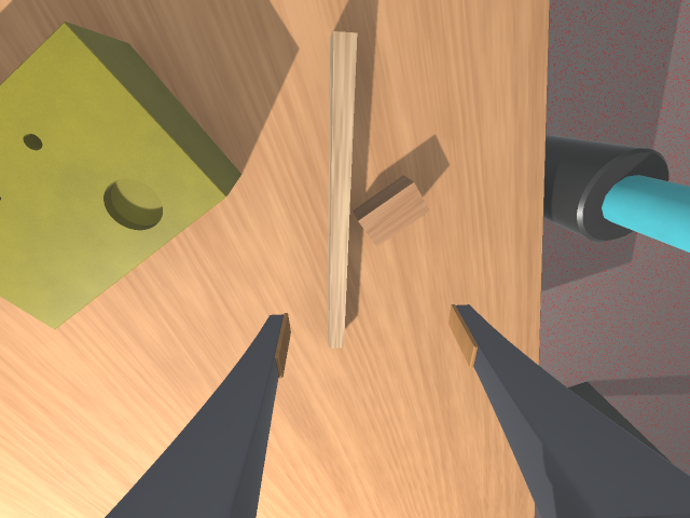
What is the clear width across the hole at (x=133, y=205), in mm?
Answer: 32
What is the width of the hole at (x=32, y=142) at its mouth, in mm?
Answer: 8
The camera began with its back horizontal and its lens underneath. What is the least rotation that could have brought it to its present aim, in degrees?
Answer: 28
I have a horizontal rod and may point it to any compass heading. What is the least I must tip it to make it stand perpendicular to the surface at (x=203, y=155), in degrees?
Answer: 0
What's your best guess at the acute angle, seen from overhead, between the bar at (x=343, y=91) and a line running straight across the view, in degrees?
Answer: 88
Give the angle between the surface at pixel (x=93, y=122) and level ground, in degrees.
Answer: 0
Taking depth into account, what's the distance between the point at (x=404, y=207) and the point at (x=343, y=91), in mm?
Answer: 98
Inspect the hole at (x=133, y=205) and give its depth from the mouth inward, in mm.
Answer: 8
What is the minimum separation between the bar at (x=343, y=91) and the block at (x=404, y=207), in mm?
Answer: 7
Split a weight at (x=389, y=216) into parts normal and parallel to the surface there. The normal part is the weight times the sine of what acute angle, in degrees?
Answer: 90
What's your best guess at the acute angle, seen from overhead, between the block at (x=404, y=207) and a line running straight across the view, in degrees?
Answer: 34
